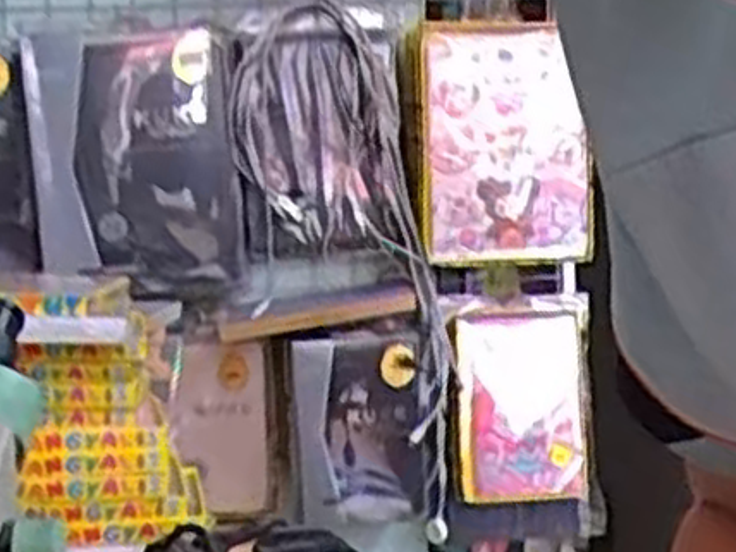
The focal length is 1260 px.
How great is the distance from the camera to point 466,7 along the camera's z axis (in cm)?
160.5

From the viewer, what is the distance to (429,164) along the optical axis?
139.2 cm

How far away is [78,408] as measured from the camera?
3.281 feet

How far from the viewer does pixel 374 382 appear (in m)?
1.46

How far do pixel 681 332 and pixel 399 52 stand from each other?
1.12 metres

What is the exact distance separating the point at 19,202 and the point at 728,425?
109.6 cm

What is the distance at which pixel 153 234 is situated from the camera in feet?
4.83

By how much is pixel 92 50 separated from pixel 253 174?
22.3cm

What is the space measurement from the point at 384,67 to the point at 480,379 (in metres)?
0.37

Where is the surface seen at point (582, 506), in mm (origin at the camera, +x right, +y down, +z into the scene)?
(254, 273, 1482)

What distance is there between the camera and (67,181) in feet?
4.45

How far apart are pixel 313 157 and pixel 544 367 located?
0.36 metres

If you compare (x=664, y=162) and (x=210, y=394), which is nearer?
(x=664, y=162)

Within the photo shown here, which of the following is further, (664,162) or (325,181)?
(325,181)

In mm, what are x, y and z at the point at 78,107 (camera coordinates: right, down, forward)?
(-314, -182, 1377)

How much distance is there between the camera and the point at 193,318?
56.26 inches

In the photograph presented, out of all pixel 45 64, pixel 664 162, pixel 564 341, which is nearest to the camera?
pixel 664 162

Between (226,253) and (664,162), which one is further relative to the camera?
(226,253)

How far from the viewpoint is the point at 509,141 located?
1394mm

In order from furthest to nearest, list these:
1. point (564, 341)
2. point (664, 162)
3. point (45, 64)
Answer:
point (564, 341) → point (45, 64) → point (664, 162)

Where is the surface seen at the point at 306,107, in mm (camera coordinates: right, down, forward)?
(-70, -192, 1444)

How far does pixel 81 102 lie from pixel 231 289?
262 millimetres

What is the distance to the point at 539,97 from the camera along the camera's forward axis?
4.603 ft
